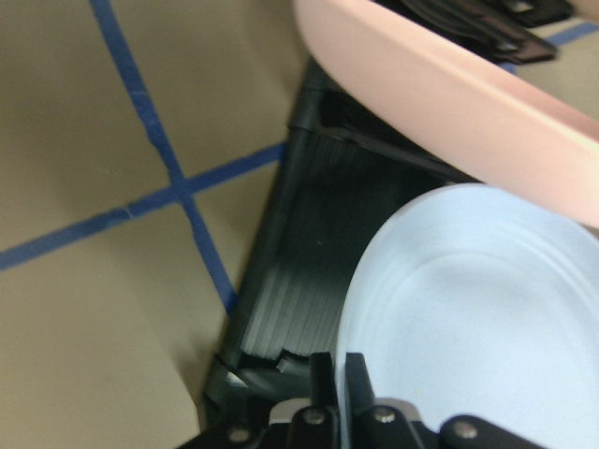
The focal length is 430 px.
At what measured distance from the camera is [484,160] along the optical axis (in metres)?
0.18

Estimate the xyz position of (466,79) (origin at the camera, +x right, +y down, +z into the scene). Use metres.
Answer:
(0.060, -0.053, 0.160)

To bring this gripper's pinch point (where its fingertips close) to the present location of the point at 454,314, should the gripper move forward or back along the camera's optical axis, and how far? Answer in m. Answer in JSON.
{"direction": "forward", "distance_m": 0.029}

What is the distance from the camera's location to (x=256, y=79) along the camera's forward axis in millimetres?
272

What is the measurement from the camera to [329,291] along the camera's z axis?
299mm

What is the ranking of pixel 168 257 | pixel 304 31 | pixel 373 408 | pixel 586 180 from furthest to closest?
pixel 168 257 > pixel 304 31 > pixel 586 180 > pixel 373 408

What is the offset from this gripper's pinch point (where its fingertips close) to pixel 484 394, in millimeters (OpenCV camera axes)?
(65, 14, 24)

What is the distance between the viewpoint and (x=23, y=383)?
0.841 feet

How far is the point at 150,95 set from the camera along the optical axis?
0.25m

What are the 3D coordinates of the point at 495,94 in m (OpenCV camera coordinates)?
(0.070, -0.047, 0.158)

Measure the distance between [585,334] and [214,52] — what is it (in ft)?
0.82

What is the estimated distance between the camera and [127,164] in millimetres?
255

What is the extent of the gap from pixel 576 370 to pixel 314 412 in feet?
0.49

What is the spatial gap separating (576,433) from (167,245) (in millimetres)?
235

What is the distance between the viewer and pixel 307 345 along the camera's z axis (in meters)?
0.30

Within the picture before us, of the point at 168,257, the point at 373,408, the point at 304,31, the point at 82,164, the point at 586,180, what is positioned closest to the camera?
the point at 373,408

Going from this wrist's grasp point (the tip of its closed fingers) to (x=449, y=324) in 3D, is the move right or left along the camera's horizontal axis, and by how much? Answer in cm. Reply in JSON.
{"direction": "right", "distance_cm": 5.2}

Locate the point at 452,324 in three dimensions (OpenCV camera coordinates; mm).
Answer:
(65, 44, 188)

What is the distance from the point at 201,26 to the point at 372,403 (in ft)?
0.76

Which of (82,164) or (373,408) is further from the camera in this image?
(82,164)

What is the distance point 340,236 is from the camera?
295mm

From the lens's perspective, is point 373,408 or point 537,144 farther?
point 537,144

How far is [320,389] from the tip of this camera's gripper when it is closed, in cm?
3.1

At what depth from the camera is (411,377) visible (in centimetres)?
17.9

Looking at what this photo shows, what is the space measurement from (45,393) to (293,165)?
0.21m

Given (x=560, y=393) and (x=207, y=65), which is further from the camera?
(x=207, y=65)

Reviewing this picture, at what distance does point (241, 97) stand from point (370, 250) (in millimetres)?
153
